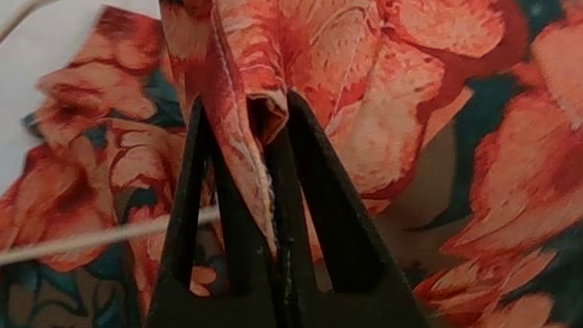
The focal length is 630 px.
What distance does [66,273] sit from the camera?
44.7 cm

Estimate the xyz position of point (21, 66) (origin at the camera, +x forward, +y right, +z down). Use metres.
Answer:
(0.518, -0.234, -0.084)

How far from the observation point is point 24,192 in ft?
1.53

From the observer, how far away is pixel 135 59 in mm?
525

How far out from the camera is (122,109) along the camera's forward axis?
49.4 cm

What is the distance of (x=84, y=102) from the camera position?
493mm

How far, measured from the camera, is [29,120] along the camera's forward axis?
1.627 feet

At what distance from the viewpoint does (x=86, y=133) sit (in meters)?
0.48

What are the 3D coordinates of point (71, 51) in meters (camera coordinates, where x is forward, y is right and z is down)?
(0.528, -0.192, -0.099)

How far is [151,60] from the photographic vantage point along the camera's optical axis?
52.6cm

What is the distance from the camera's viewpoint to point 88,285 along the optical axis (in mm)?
446
